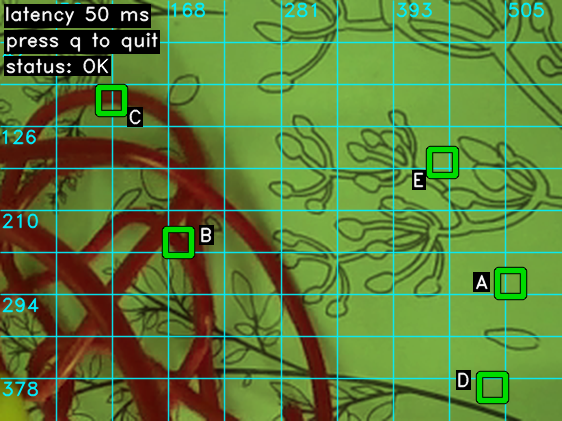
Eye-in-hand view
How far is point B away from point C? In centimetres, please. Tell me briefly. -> Point B and point C are 2.7cm apart.
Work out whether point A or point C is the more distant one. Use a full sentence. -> When point A and point C are compared by camera distance, the farther is point C.
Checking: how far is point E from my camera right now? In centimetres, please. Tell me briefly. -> The depth of point E is 10.9cm.
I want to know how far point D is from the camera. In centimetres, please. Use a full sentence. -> The estimated depth of point D from the camera is 10.8cm.
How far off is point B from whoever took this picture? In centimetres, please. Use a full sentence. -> Relative to the camera, point B sits at a depth of 12.2cm.
